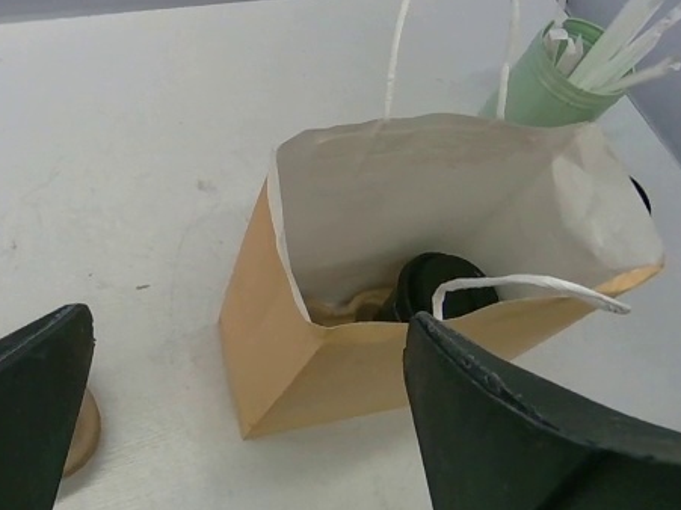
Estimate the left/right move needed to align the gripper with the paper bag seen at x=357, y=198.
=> 6.5 cm right.
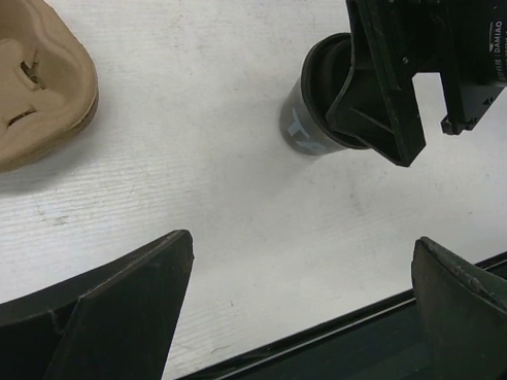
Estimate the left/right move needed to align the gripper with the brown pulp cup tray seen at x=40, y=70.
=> 18.6 cm left.
